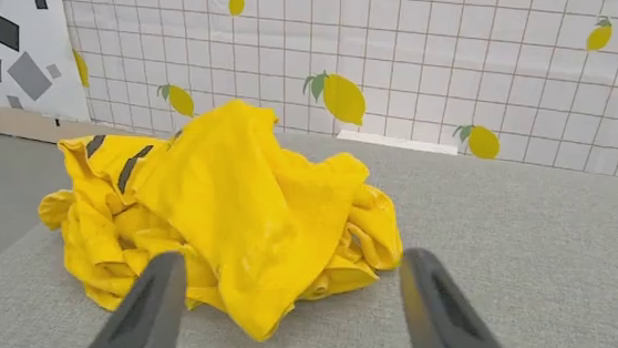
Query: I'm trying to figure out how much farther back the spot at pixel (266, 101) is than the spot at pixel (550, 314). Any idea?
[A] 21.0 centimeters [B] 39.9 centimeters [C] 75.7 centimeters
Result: C
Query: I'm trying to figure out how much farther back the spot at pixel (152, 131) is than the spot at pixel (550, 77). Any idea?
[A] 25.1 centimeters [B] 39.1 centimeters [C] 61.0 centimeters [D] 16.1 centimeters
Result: A
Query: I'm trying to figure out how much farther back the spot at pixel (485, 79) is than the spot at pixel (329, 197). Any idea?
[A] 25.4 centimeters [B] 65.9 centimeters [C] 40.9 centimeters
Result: B
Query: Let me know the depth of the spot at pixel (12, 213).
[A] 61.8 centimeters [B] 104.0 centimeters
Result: B
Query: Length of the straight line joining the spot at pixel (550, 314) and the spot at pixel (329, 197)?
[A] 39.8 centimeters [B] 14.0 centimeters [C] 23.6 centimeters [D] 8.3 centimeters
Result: B
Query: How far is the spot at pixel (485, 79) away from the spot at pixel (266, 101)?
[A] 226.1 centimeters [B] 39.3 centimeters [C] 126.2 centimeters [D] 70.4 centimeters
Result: B
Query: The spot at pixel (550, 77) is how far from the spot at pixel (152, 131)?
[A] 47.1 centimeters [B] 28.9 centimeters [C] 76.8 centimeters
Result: C
